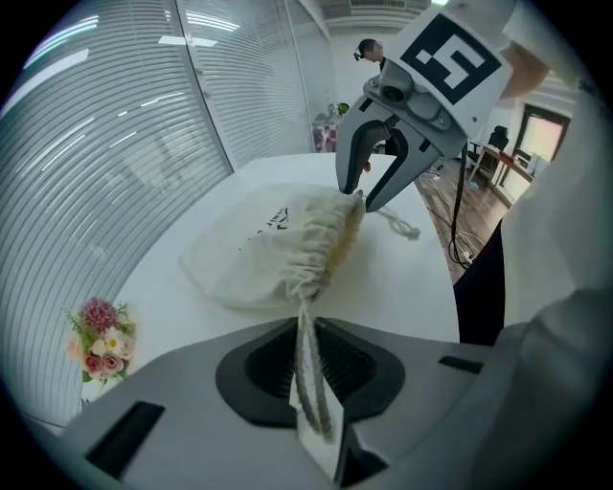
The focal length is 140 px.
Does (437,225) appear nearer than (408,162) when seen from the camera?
No

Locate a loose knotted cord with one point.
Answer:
[404, 227]

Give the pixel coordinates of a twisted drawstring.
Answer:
(308, 378)

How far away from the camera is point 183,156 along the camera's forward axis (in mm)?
325

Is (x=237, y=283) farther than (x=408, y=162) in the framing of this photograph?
Yes

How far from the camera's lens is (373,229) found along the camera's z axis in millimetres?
198

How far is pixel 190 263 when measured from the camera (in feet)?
0.687

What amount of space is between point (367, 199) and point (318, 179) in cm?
21.6

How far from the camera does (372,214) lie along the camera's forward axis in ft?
0.721

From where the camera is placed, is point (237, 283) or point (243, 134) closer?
point (237, 283)

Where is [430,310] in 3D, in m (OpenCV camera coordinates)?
(0.129, 0.067, 0.114)

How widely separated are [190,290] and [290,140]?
1.117m

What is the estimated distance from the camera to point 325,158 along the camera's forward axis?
17.47 inches

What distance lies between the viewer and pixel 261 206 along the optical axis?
283 mm

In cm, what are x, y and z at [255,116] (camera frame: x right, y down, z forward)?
(-24.8, -64.3, 54.9)

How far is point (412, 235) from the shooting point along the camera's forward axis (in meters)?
0.179

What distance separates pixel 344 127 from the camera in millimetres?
119

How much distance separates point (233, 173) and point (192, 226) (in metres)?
0.325

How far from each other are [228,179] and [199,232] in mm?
296
